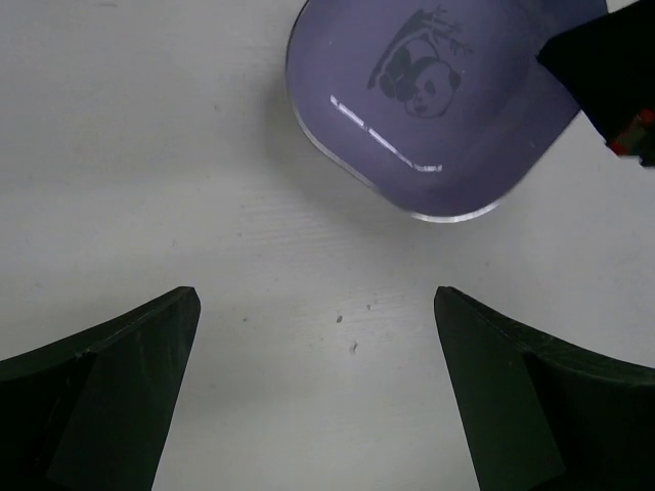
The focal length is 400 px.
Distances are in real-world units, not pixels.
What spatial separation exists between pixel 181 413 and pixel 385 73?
0.897ft

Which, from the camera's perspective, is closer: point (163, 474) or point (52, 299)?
point (52, 299)

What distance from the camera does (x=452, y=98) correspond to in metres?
0.236

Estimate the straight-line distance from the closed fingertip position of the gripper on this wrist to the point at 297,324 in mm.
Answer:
158

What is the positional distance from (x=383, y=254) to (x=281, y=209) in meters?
0.084

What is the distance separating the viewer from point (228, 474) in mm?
313

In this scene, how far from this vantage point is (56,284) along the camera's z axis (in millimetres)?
260

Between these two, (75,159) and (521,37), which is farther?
(75,159)

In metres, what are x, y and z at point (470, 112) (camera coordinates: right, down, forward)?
(0.084, -0.083, 0.238)

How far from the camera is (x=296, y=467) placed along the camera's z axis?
32.5 centimetres

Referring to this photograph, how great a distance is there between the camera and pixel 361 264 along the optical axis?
302 millimetres

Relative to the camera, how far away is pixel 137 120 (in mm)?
252

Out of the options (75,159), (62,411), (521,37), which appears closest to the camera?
(62,411)

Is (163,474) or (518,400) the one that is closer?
(518,400)

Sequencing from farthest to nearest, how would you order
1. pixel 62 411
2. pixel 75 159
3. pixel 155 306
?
pixel 75 159, pixel 155 306, pixel 62 411

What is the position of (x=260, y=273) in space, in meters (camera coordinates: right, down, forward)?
(-0.050, 0.016, 0.287)

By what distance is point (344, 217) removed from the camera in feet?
0.960

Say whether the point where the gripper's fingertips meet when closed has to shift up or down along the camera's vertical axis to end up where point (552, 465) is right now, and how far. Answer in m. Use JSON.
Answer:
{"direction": "down", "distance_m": 0.024}

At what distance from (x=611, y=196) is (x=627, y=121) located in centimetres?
20.0

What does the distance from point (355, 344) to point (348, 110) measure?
0.175 metres

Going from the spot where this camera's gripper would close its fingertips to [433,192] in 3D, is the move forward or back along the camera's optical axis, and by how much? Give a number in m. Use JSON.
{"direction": "forward", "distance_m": 0.098}

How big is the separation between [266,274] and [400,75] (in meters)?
0.158

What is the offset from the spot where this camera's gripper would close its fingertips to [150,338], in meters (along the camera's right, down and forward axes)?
(-0.044, 0.008, -0.038)

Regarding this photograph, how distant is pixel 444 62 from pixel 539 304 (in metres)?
0.224

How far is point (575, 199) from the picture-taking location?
13.07 inches

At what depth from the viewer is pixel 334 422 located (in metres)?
0.324

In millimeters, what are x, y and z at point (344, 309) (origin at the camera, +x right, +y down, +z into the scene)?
(11, 44, 307)
